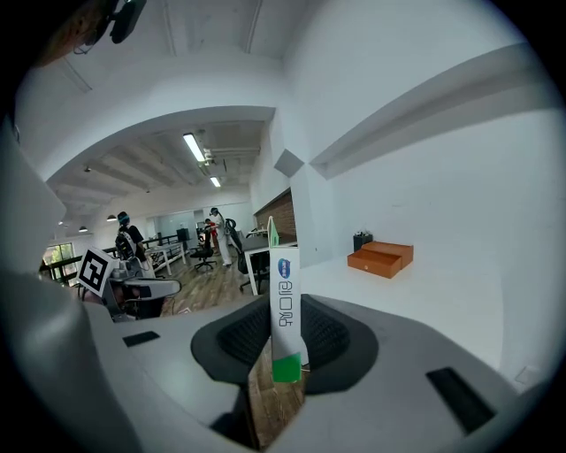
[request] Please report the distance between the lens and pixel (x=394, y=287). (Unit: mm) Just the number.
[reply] 393
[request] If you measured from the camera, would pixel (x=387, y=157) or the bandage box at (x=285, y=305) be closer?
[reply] bandage box at (x=285, y=305)
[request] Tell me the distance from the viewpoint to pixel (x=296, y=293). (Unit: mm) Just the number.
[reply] 100
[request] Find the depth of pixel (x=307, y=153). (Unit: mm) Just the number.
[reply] 1100
